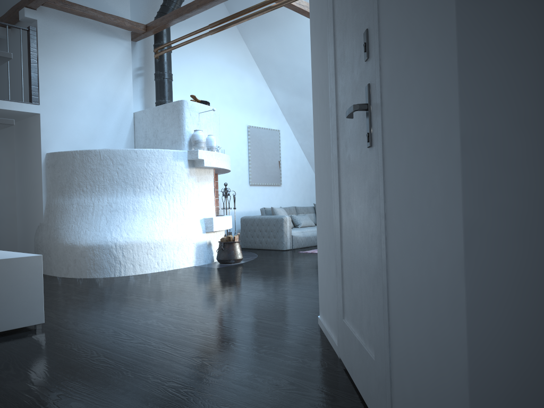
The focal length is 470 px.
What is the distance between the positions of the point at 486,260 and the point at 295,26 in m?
8.41

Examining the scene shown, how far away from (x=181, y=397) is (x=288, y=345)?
83cm

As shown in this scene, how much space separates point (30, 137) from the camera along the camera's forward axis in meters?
6.46

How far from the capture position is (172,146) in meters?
6.68

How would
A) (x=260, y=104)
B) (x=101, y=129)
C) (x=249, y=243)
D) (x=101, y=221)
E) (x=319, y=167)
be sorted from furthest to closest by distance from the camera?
(x=260, y=104)
(x=249, y=243)
(x=101, y=129)
(x=101, y=221)
(x=319, y=167)

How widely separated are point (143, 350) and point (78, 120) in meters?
4.88

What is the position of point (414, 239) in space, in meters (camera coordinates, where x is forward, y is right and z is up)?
(1.22, 0.37, -0.09)

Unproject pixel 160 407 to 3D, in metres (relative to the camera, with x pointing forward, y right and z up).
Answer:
(1.89, -0.45, -0.82)

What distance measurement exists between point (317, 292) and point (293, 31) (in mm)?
6006

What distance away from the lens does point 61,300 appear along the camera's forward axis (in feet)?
13.9

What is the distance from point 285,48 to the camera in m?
9.04

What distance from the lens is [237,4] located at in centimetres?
891

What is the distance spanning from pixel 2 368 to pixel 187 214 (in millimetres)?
4084

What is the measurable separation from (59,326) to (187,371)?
146 centimetres

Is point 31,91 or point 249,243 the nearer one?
point 31,91

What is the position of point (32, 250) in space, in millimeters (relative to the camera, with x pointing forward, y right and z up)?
(6502, -3310, -642)

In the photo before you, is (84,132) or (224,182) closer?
(84,132)

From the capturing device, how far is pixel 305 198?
10785mm

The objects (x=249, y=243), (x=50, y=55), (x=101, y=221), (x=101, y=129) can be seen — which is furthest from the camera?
(x=249, y=243)

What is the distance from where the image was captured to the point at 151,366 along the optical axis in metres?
2.38

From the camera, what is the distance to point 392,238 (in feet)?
4.63

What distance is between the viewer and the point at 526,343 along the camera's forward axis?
86 centimetres

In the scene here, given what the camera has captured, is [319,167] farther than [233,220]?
No
